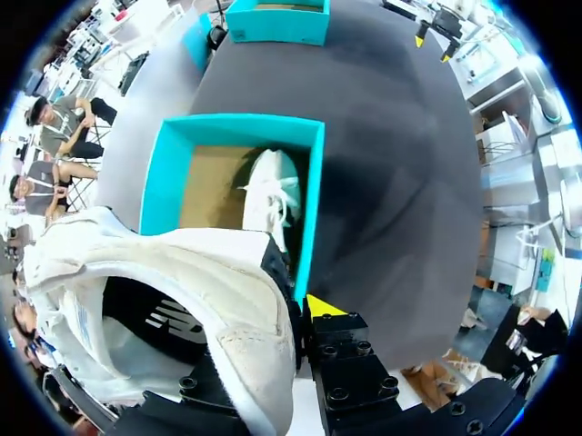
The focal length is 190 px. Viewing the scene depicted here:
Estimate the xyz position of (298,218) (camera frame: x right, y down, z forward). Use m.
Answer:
(0.018, -0.008, 0.368)

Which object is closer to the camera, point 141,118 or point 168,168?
point 168,168

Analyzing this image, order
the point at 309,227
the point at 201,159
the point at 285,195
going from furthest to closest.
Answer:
the point at 201,159
the point at 285,195
the point at 309,227

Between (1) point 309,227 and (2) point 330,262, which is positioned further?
(2) point 330,262

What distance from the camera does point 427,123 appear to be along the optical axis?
416mm

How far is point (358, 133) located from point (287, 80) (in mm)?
236

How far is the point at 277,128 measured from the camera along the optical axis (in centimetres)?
30.1

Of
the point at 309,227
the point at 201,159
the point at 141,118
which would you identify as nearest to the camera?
the point at 309,227

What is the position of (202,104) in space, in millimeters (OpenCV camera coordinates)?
(-234, -316, 407)

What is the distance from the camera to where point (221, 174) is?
1.318 feet

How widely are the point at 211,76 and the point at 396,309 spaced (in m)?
0.834

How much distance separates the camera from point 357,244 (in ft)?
1.357

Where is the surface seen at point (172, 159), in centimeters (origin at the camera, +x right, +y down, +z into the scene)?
(-24.2, -13.0, 32.9)

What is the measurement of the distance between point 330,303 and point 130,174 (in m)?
0.878

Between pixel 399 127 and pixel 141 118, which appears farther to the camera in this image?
pixel 141 118

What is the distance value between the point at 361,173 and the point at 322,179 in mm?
96

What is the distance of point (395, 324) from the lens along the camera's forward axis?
416mm

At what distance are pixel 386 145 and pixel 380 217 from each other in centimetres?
18.6

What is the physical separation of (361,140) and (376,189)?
0.411 feet

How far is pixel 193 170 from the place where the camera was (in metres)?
0.399

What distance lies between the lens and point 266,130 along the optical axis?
0.312m

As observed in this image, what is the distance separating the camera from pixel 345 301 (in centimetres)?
41.4

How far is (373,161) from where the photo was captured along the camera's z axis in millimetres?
414
